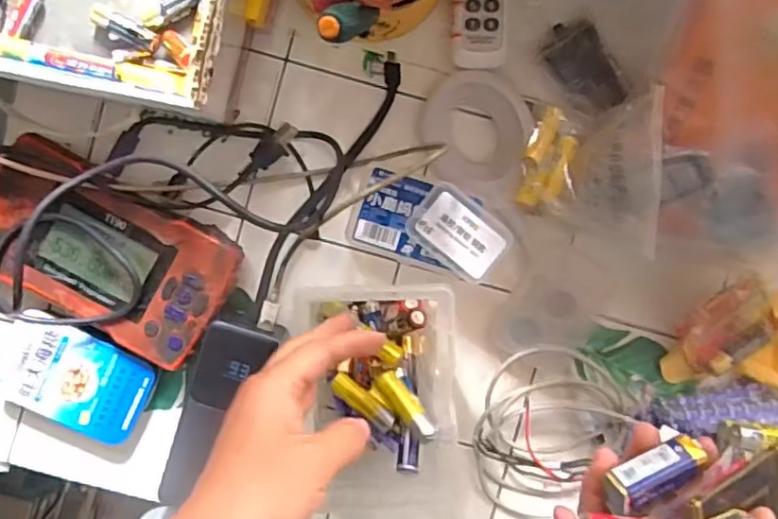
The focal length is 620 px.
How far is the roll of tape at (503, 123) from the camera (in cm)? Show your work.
Opposite edges: (475, 70), (475, 189)
Real span ≈ 8.3 cm
Span in pixels = 189 − 70 = 119 px
Distance = focal length × real span / span in pixels = 620 × 8.3 / 119 = 43.2 cm
